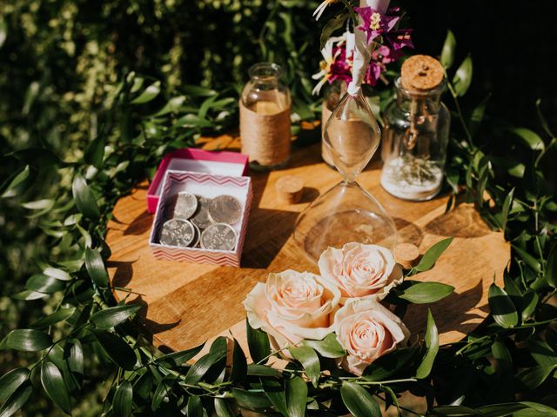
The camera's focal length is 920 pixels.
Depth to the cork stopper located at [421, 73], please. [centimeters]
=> I'd say 74.2 centimeters.
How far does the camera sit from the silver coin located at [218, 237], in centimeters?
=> I'd estimate 74.0 centimeters.
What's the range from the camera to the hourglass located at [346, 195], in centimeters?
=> Depth: 74.7 centimeters.
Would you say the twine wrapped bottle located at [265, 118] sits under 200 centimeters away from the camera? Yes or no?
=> Yes
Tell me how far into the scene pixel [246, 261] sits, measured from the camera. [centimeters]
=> Its depth is about 75.1 centimeters.
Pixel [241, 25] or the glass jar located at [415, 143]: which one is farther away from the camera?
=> Pixel [241, 25] is more distant.
